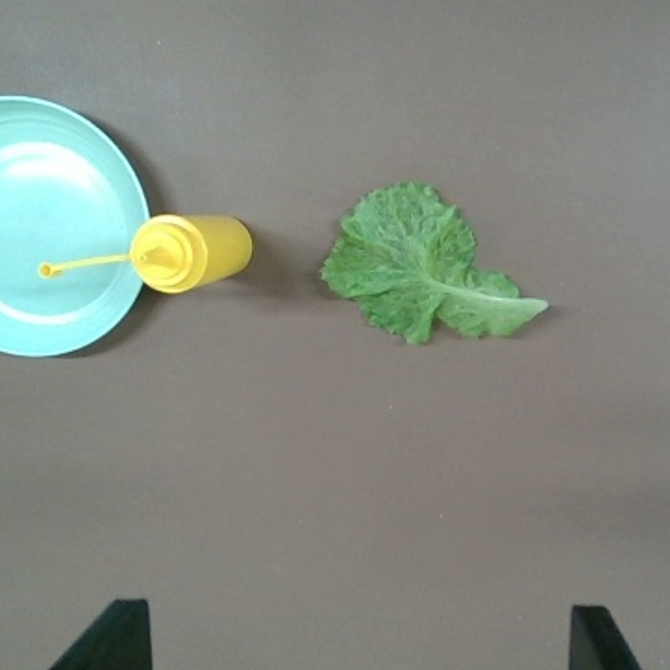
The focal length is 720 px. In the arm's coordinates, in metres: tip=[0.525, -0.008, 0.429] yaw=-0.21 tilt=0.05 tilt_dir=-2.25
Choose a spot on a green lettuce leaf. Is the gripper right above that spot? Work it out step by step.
Green lettuce leaf: at (402, 254)
Where the gripper would land: (407, 348)
Error right in the image ≈ -0.002 m
Error up in the image ≈ 0.077 m
Image right, in the arm's axes = (cos(yaw), sin(yaw)) = (cos(-0.21), sin(-0.21)) = (0.978, -0.208)
Image up, in the arm's axes = (-sin(yaw), cos(yaw)) = (0.208, 0.978)
Move = error right × image right + error up × image up = -0.002 × (0.978, -0.208) + 0.077 × (0.208, 0.978) = (0.014, 0.076) m
Goal = tip + move = (0.525, -0.008) + (0.014, 0.076) = (0.539, 0.068) m
Length of the move = √(0.014² + 0.076²) = 0.077 m
Lined up (within 0.02 m)? 0.077 ≥ 0.02, so no
